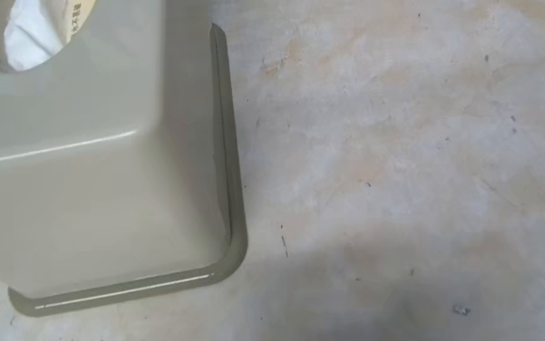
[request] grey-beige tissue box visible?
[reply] yes
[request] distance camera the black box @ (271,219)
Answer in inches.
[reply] This image doesn't seem to have a black box in it.
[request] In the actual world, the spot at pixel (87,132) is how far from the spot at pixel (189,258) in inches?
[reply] 3.3 inches
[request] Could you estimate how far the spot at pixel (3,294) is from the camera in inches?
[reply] 8.2 inches
